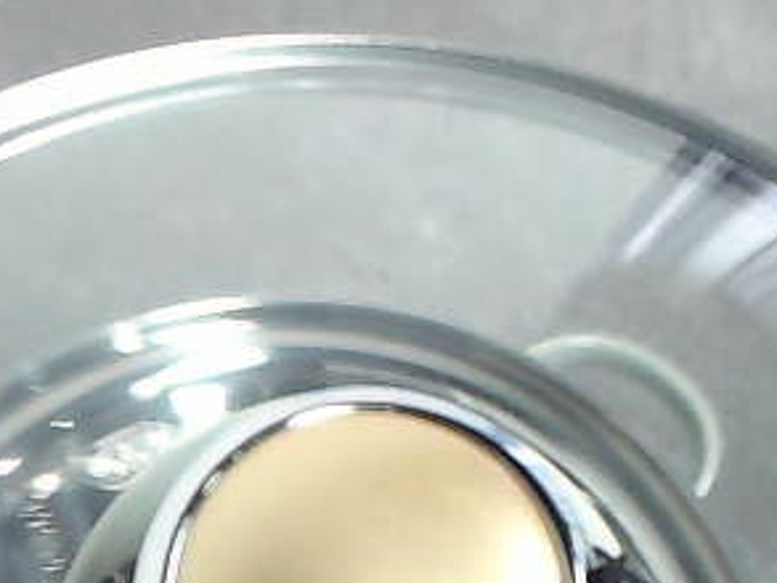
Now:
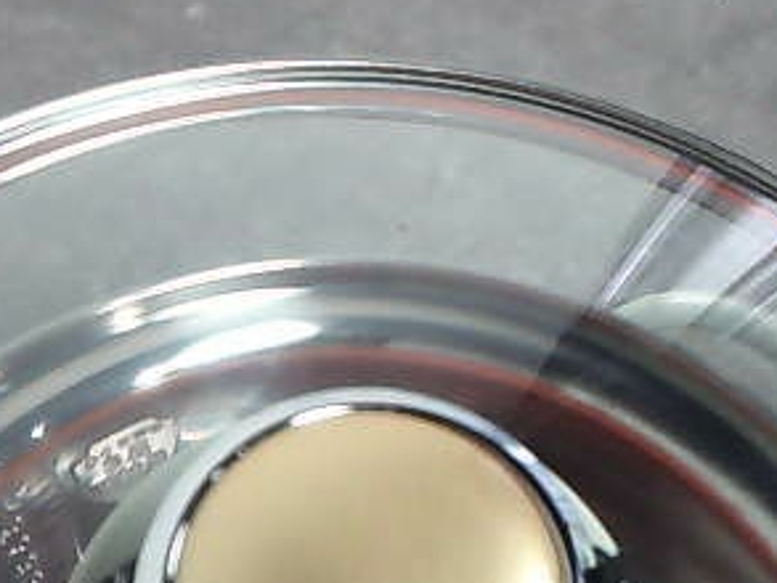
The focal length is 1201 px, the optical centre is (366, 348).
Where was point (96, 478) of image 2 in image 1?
[104, 470]
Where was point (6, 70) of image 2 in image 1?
hidden
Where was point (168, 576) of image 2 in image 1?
moved
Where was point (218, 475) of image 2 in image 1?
moved
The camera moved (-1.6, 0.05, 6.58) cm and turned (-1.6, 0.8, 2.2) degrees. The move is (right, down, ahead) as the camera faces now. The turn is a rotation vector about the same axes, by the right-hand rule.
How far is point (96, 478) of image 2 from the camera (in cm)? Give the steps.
Match in image 1: (104, 470)
Lens distortion: small
With the camera's turn undone = (104, 470) rotated by (1.6, -0.8, -2.2) degrees = (91, 447)
Disparity in y = 447 - 478 = -31 px
Pixels from centre = 447 - 348 = 99 px
Depth = (focal length · move down - pixels from centre · move ahead) / disparity = (1201 · 0.05 - 99 · 6.58) / (-31) = (60.05 - 651.42) / (-31) = -591.37 / (-31) = 19.1 cm
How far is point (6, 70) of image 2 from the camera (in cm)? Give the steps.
Match in image 1: hidden, so can't triangulate
Depth ≈ 52.9 cm
